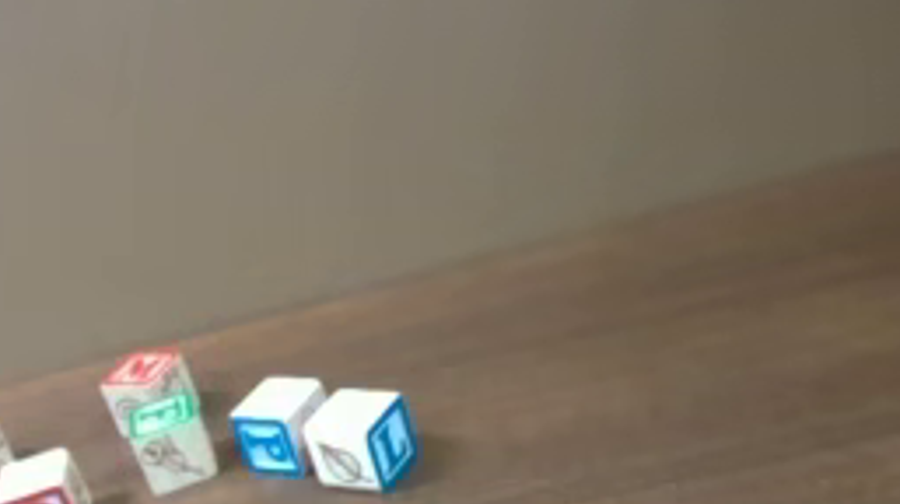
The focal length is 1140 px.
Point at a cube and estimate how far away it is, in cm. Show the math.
Position in the image: (362, 435)
Edge pixels: (306, 439), (414, 439)
Size in the image = 414 - 306 = 108 px
True size ~ 4.3 cm
Distance from the camera = focal length * true size / size in the image = 1140 * 4.3 / 108 = 45.4 cm
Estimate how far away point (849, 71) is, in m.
0.60
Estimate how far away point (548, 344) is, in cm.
52.8
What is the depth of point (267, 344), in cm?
60.3
